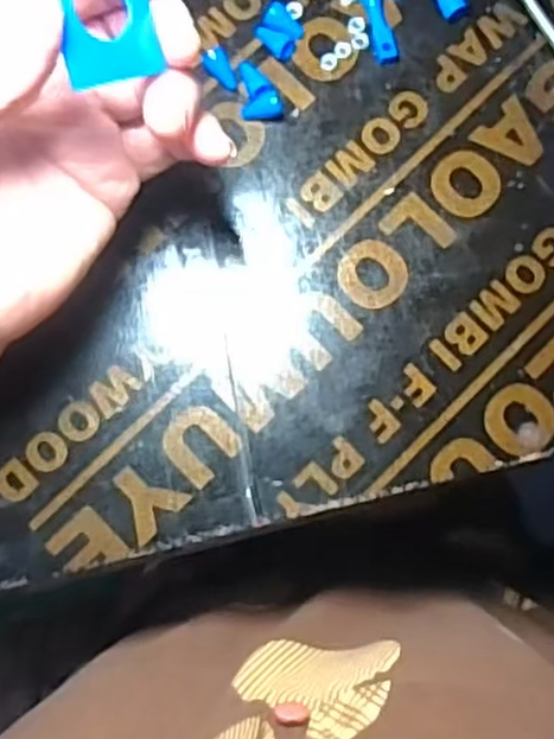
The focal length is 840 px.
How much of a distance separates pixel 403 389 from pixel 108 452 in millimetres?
117

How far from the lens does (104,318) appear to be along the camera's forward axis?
33.2 centimetres

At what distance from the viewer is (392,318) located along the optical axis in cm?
33.1

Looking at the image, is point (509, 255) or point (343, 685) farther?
point (509, 255)

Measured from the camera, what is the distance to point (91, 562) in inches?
12.56

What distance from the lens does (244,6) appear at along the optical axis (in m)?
0.35

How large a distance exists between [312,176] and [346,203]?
0.060 ft

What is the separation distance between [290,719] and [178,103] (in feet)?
0.65

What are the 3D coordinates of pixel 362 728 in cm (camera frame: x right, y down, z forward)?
(2.7, 11.4, 26.5)

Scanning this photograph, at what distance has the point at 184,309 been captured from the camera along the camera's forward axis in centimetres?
33.4

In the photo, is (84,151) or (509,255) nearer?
(84,151)

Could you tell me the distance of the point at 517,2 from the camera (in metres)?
0.35

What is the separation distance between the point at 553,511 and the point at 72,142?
2.912 ft

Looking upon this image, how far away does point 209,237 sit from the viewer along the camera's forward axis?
1.111ft

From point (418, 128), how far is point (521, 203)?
2.06 inches

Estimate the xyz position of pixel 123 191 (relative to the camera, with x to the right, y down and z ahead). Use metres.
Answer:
(-0.052, -0.062, 0.292)

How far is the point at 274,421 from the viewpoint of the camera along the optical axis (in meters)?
0.33

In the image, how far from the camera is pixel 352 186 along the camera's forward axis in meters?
0.34

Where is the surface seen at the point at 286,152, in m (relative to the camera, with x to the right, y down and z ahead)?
(0.004, -0.089, 0.343)

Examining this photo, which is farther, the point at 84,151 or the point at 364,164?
the point at 364,164

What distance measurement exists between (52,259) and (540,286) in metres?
0.19
